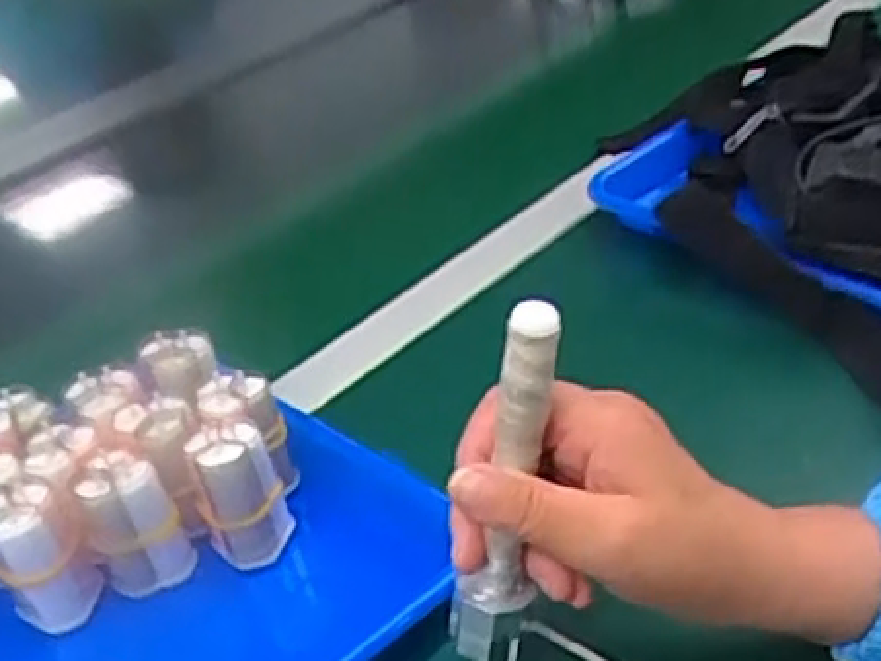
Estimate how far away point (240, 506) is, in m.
0.475
